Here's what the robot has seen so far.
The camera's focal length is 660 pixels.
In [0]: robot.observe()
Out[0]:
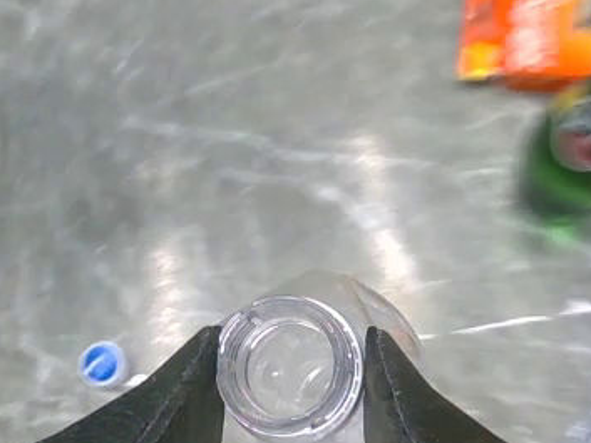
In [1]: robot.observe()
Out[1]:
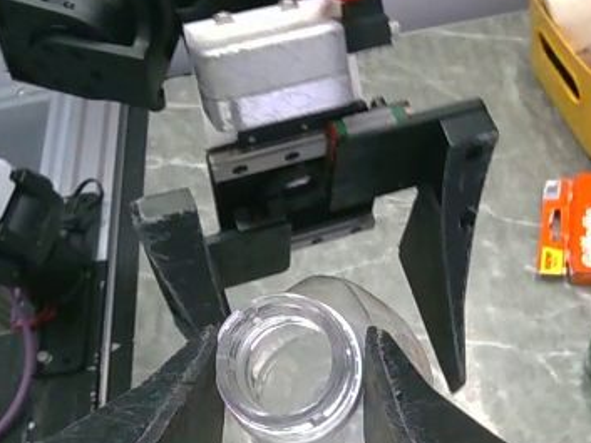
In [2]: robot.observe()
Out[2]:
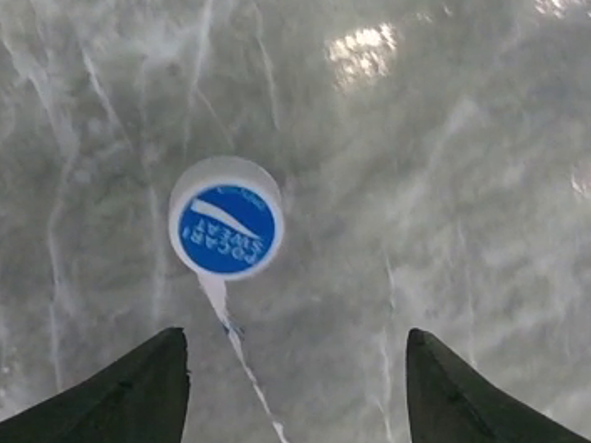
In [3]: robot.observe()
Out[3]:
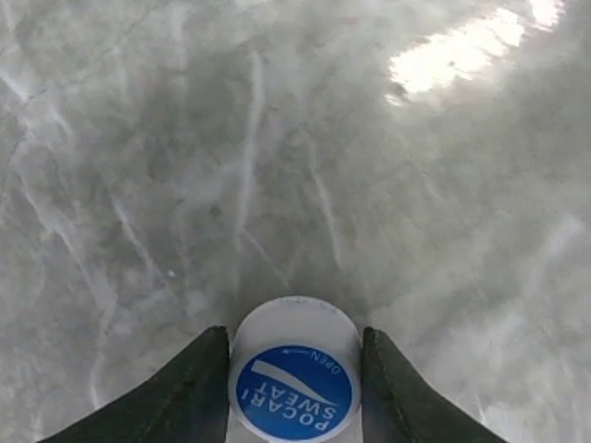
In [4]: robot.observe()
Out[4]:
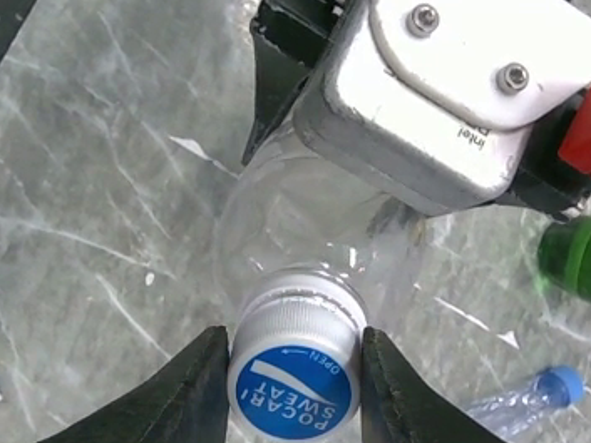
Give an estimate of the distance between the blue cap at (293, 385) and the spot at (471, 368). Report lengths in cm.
roughly 42.0 cm
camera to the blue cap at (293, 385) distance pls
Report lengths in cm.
roughly 13.7 cm
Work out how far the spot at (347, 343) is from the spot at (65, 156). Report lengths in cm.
roughly 30.2 cm
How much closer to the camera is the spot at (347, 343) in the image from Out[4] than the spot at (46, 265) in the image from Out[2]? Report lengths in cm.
4.6 cm
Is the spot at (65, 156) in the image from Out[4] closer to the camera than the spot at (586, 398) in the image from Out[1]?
yes
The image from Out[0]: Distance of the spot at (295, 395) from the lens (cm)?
roughly 15.0 cm
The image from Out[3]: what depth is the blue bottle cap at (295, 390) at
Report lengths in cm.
roughly 13.5 cm
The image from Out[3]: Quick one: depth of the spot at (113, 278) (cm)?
roughly 14.9 cm
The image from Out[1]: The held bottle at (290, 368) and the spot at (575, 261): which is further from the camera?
the spot at (575, 261)
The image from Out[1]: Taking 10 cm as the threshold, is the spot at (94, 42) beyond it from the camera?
yes
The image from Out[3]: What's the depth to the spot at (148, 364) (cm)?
roughly 15.7 cm
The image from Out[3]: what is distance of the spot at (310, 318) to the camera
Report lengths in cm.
roughly 14.0 cm
